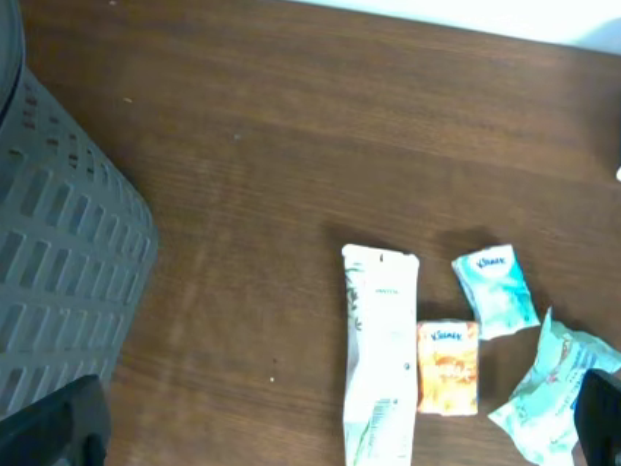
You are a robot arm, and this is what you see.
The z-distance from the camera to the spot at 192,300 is four hundred fifty-three millimetres.
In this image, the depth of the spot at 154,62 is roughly five hundred twenty-two millimetres.
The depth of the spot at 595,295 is four hundred fifteen millimetres.
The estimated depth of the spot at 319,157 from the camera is four hundred seventy-six millimetres.
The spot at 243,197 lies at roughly four hundred seventy-four millimetres from the camera.
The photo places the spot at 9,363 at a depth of two hundred eighty-two millimetres.
